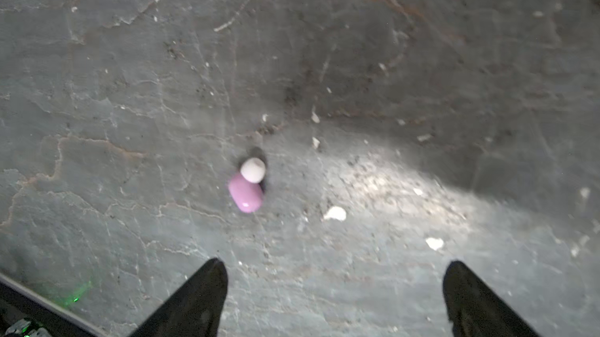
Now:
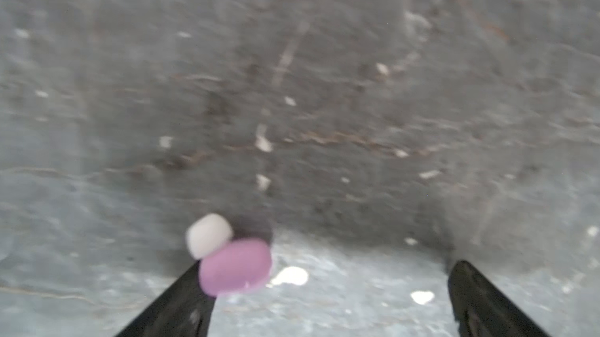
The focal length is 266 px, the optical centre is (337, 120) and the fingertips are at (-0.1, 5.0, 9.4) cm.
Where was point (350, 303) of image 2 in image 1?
[378, 241]
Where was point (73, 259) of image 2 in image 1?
[217, 190]
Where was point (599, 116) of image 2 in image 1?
[557, 88]
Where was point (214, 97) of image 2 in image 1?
[289, 90]
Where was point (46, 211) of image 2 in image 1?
[207, 159]
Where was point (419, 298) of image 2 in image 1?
[432, 244]
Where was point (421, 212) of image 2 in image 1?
[423, 167]
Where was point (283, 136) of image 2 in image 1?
[326, 112]
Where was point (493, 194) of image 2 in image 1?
[478, 154]
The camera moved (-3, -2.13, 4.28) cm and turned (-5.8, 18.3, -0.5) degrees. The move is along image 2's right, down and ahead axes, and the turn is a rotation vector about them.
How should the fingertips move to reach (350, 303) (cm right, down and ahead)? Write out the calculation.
Match in image 1: (378, 241)
Lens distortion: small
Without the rotation = (378, 241) rotated by (5.8, -18.3, 0.5) degrees = (291, 210)
Shift in y = 210 − 303 = -93 px
Pixels from centre = 210 − 120 = 90 px
Depth = (focal length × move down − pixels from centre × move ahead) / shift = (266 × (-2.13) − 90 × 4.28) / (-93) = (-566.58 − 385.2) / (-93) = -951.78 / (-93) = 10.2 cm
Right of the camera ≈ 0.5 cm
Down from the camera ≈ 6.6 cm
Offset = (right, down, depth) − fingertips = (0.5, 6.6, 10.2) − (-0.1, 5.0, 9.4) = (0.6, 1.6, 0.8) cm
Between the fingers? maybe
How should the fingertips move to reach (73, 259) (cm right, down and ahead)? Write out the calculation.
Match in image 1: (217, 190)
Lens distortion: small
Without the rotation = (217, 190) rotated by (5.8, -18.3, 0.5) degrees = (97, 173)
Shift in y = 173 − 259 = -86 px
Pixels from centre = 173 − 120 = 53 px
Depth = (focal length × move down − pixels from centre × move ahead) / shift = (266 × (-2.13) − 53 × 4.28) / (-86) = (-566.58 − 226.84) / (-86) = -793.42 / (-86) = 9.2 cm
Right of the camera ≈ -9.2 cm
Down from the camera ≈ 4.5 cm
Offset = (right, down, depth) − fingertips = (-9.2, 4.5, 9.2) − (-0.1, 5.0, 9.4) = (-9.1, -0.5, -0.2) cm
Between the fingers? no
